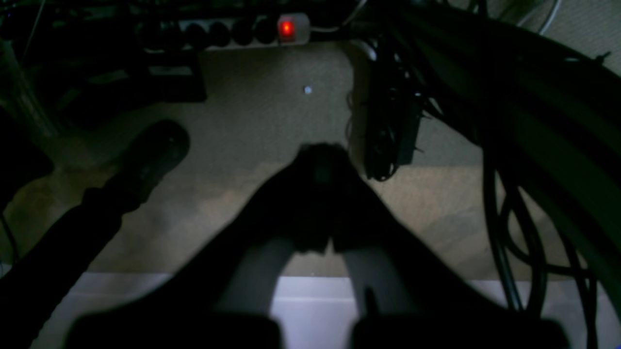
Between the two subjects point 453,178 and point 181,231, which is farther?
point 181,231

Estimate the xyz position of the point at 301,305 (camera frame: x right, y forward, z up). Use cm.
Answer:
(-5.3, 100.5, -49.0)

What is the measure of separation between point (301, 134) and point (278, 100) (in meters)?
0.114

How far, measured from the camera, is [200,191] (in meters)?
0.878

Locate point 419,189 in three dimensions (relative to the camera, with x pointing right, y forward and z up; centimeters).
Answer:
(30.7, 77.7, -3.6)

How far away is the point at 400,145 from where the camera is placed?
0.626m

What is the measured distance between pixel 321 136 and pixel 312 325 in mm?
710

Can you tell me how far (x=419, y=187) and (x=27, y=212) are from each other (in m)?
1.391

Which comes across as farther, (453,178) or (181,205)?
(181,205)

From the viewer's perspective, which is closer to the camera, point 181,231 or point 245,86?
point 245,86

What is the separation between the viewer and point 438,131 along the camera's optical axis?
66.4cm

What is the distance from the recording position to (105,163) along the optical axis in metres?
0.827

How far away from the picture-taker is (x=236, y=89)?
0.667 meters

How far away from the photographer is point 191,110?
70.5 centimetres

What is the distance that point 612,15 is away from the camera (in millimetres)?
541

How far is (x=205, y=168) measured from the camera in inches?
32.40

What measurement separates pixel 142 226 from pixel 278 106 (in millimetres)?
733

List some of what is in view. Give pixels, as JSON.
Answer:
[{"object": "red light", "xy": [287, 27]}]
